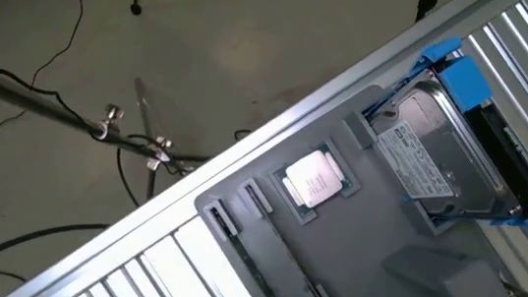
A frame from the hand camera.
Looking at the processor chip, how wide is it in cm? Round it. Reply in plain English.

Around 5 cm, I'd say.

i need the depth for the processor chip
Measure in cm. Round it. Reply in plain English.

It's roughly 35 cm from the lens.

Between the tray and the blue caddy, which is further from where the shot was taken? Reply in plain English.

The tray is more distant.

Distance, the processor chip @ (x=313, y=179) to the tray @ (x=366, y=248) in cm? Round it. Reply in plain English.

approx 8 cm

